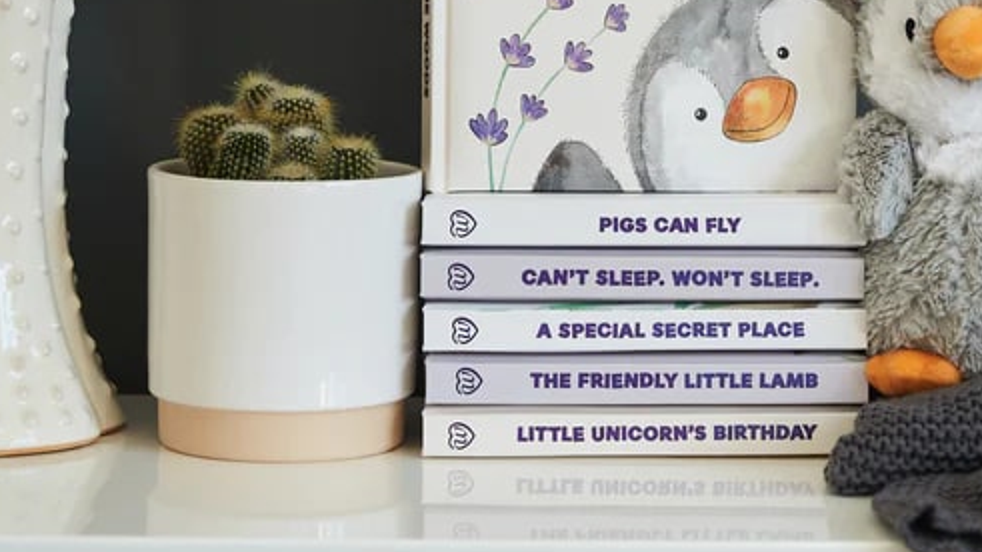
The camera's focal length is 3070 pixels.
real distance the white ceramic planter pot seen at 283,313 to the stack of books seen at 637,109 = 0.17 m
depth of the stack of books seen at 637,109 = 1.26 m
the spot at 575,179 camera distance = 1.25 m
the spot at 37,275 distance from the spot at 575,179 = 0.22 m
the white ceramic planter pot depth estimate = 1.21 m
